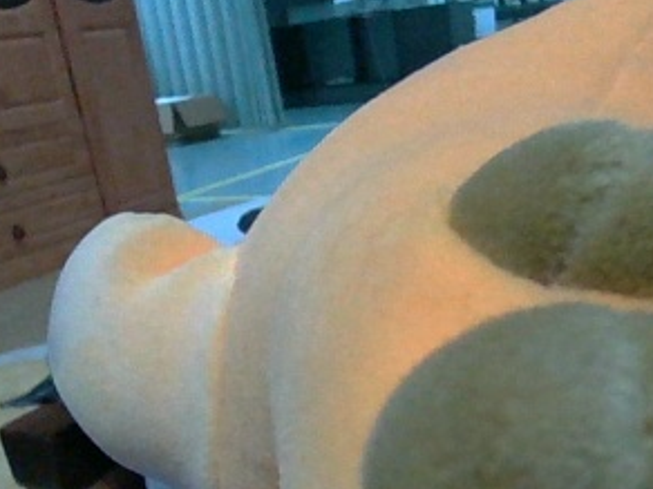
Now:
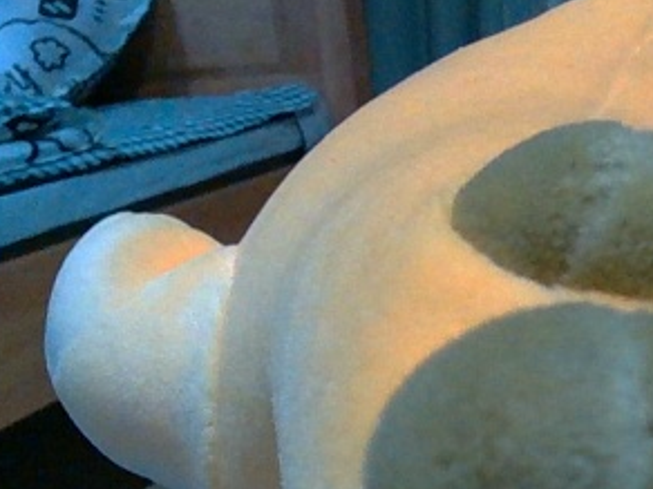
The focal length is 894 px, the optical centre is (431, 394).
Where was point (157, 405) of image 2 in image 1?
moved
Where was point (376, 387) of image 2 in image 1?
moved
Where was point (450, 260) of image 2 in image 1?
moved
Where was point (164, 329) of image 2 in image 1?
moved
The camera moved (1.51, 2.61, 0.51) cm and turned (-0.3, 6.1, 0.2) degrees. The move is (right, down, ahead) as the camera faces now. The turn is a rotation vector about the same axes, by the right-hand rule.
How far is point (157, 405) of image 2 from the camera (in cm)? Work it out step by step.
Match in image 1: it moved, so can't triangulate
Depth: about 12.9 cm
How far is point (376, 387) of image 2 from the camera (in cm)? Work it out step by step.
Match in image 1: it moved, so can't triangulate
Depth: about 6.7 cm
